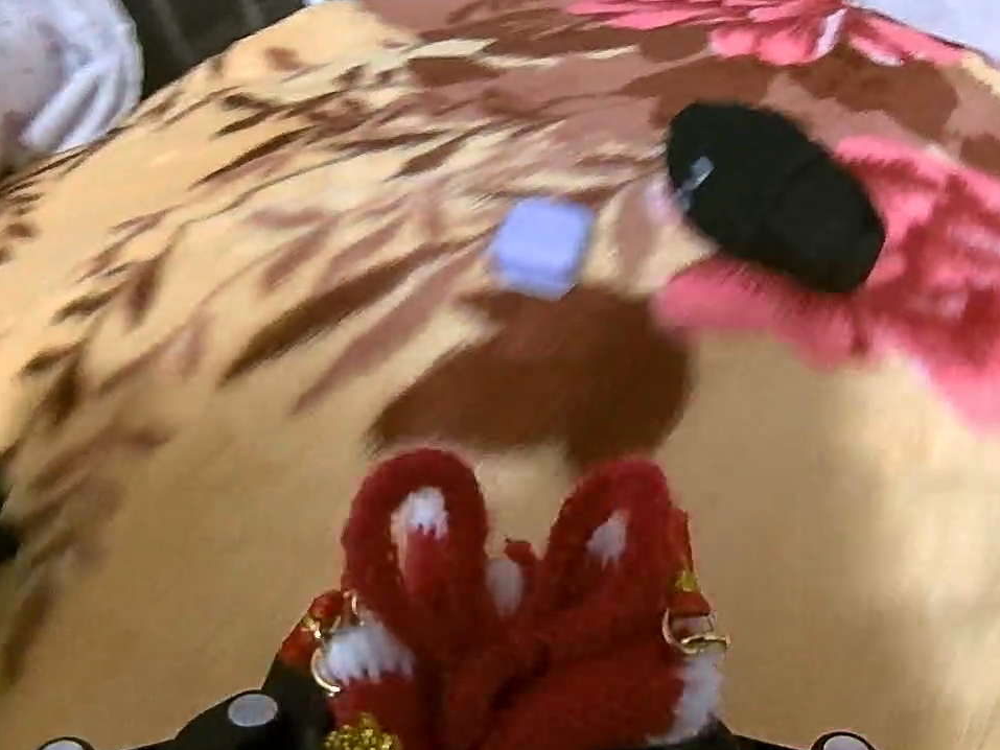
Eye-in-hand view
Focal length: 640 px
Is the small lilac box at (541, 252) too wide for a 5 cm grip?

no

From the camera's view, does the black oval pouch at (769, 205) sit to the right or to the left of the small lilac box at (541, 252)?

right

